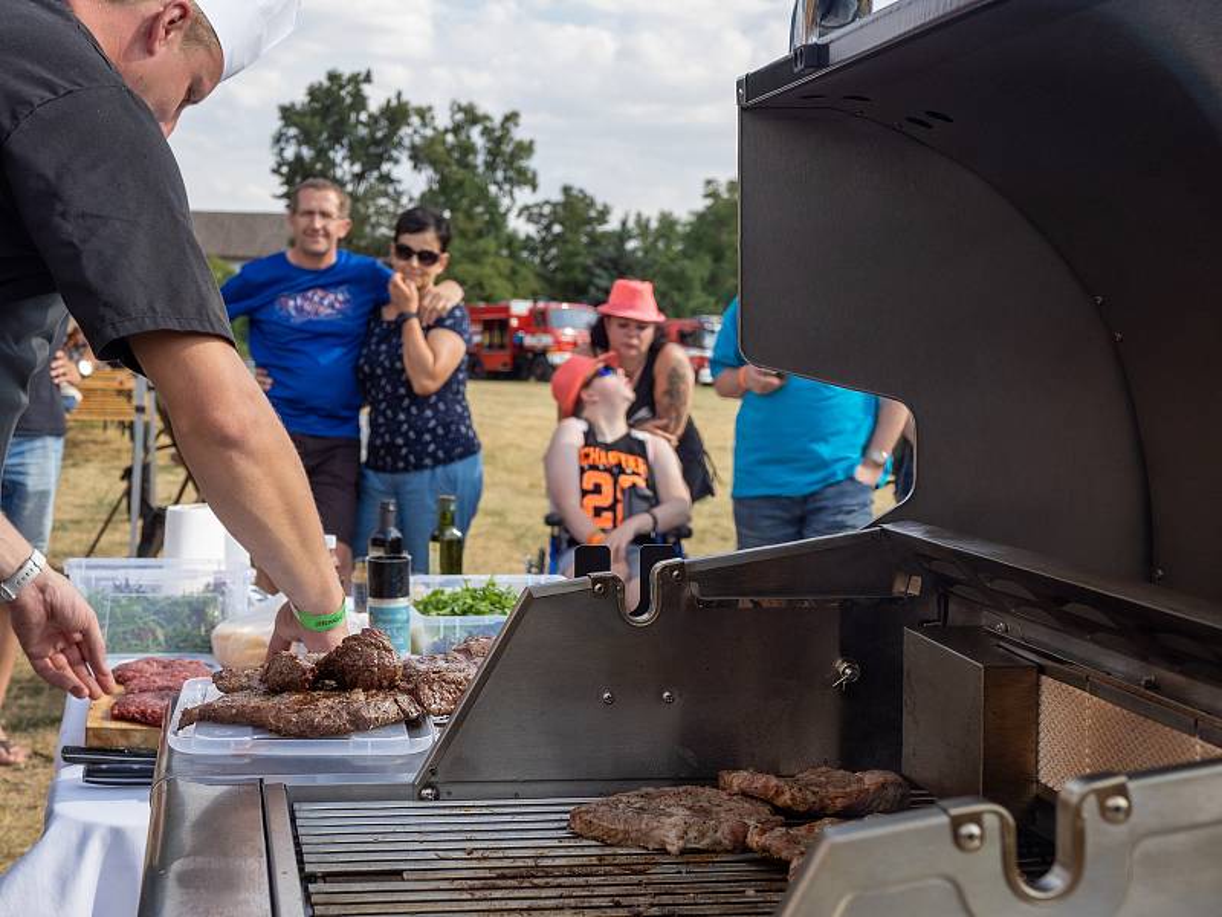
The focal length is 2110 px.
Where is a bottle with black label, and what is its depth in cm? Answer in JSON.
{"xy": [391, 599], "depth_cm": 382.6}
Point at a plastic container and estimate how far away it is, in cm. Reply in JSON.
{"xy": [277, 743], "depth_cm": 312.3}
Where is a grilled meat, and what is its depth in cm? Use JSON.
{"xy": [309, 712], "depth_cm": 320.7}
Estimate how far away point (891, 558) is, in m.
3.026
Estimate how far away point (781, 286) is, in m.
3.068
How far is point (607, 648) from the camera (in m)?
2.955
